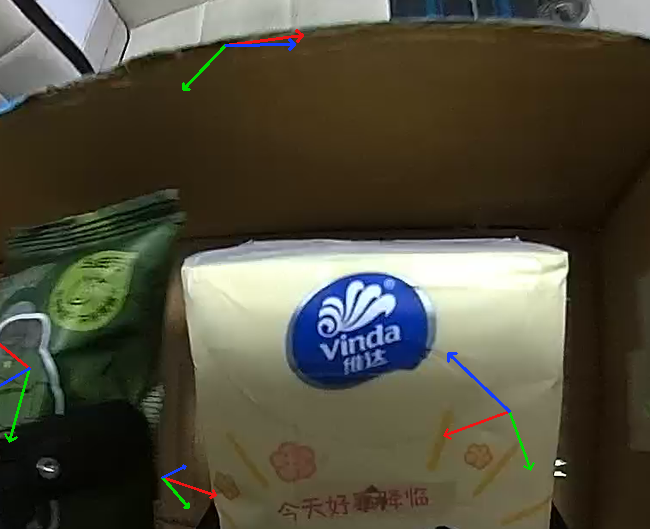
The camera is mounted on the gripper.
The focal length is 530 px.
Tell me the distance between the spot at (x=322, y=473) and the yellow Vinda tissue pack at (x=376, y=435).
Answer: 1.1 centimeters
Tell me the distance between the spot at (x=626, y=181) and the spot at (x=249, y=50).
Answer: 10.4 centimeters
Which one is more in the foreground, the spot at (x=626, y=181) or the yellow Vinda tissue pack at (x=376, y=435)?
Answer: The yellow Vinda tissue pack at (x=376, y=435)
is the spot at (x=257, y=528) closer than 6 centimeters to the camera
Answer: Nope
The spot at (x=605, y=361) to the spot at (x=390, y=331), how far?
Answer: 10.9 centimeters
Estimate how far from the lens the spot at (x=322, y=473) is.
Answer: 7.8 centimeters
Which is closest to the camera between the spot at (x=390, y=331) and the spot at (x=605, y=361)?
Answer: The spot at (x=390, y=331)
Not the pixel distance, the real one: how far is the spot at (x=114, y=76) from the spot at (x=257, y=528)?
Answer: 9.5 centimeters
